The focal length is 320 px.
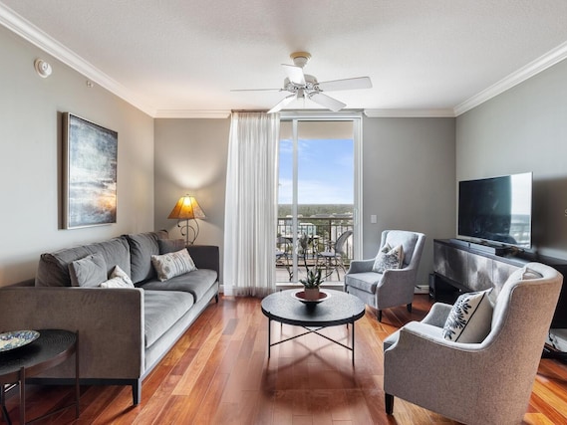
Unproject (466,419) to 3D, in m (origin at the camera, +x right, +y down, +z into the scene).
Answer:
(0.98, 1.11, 1.70)

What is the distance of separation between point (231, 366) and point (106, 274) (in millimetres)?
1275

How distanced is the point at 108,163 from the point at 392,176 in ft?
12.1

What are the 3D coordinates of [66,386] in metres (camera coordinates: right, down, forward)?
(-1.57, 1.26, 2.32)

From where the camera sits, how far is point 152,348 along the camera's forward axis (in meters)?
2.29

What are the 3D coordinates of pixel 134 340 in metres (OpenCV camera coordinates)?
(-0.98, 0.84, 2.09)

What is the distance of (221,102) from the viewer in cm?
423

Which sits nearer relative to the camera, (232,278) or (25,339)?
(25,339)

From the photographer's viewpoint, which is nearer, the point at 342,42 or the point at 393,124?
the point at 342,42

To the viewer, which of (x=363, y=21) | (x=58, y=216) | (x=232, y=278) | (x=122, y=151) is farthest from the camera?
(x=232, y=278)

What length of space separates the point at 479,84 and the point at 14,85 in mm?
4382

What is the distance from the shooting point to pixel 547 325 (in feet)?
5.28

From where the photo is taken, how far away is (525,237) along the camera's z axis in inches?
112

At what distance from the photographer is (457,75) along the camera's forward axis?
3.31 meters

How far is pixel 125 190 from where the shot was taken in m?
3.90

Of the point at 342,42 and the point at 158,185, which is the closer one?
the point at 342,42

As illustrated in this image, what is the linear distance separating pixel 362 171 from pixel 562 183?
232 centimetres

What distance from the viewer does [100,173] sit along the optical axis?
131 inches

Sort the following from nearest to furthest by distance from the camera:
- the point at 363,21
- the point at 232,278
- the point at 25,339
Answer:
the point at 25,339
the point at 363,21
the point at 232,278

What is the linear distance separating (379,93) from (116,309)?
3.55m

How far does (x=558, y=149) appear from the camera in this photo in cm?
282

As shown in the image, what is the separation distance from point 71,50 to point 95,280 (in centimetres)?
203

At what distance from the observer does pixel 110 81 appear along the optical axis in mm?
3466
